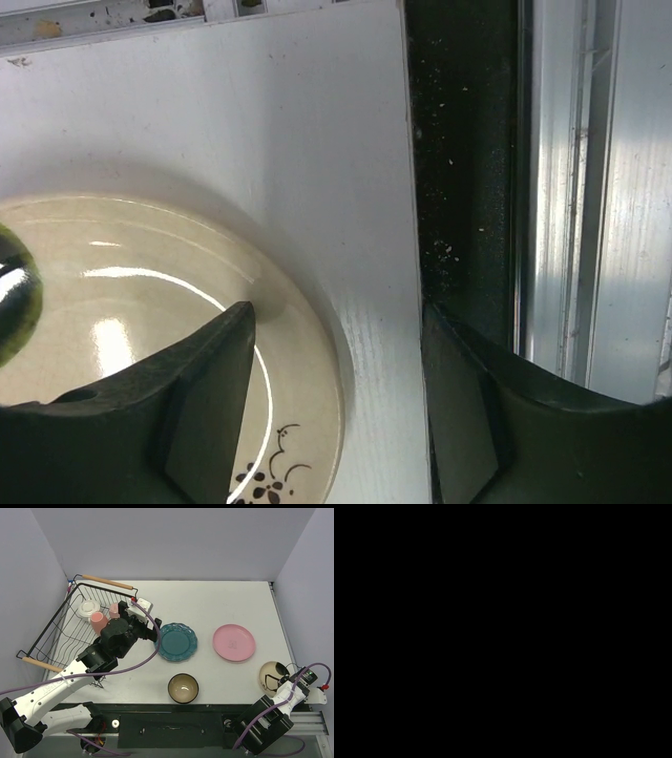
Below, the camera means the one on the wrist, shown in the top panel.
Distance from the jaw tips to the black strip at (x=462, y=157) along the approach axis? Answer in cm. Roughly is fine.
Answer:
around 3 centimeters
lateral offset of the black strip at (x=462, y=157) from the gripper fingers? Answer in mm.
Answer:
39 millimeters to the right
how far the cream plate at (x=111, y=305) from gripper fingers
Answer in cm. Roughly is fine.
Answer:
around 7 centimeters
